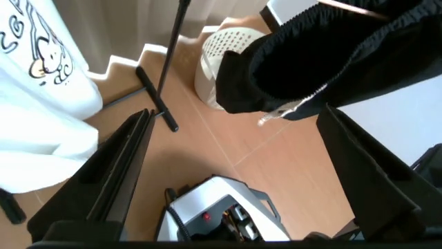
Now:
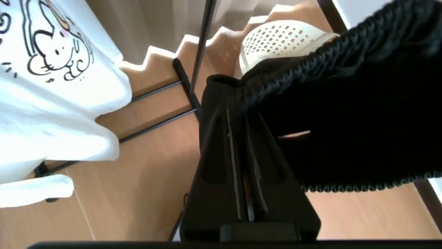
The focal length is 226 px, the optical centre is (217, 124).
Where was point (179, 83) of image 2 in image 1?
[144, 89]
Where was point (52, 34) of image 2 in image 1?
[48, 40]
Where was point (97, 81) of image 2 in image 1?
[78, 85]
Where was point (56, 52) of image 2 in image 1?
[51, 56]
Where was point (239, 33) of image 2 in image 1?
[195, 40]
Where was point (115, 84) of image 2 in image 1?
[89, 90]
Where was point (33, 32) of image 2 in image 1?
[37, 38]
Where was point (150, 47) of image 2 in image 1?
[111, 56]
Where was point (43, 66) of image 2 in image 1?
[41, 69]
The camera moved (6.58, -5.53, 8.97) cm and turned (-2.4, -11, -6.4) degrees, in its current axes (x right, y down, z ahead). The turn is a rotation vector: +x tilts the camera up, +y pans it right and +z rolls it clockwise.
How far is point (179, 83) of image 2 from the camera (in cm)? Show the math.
Same point in image 1: (144, 89)
Lens distortion: small
Without the rotation = (144, 89) rotated by (2.4, 11, 6.4) degrees = (194, 76)
Disparity in x = 194 - 179 = 15 px
Pixels from centre = 194 - 217 = -23 px
Depth = (focal length * move right - pixels from centre * move ahead) / disparity = (226 * 6.58 - (-23) * 8.97) / 15 = (1487.08 - (-206.31)) / 15 = 1693.39 / 15 = 112.9 cm
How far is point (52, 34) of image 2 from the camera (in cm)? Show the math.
Same point in image 1: (48, 40)
Lens distortion: small
Without the rotation = (48, 40) rotated by (2.4, 11, 6.4) degrees = (115, 24)
Disparity in x = 115 - 52 = 63 px
Pixels from centre = 115 - 217 = -102 px
Depth = (focal length * move right - pixels from centre * move ahead) / disparity = (226 * 6.58 - (-102) * 8.97) / 63 = (1487.08 - (-914.94)) / 63 = 2402.02 / 63 = 38.1 cm
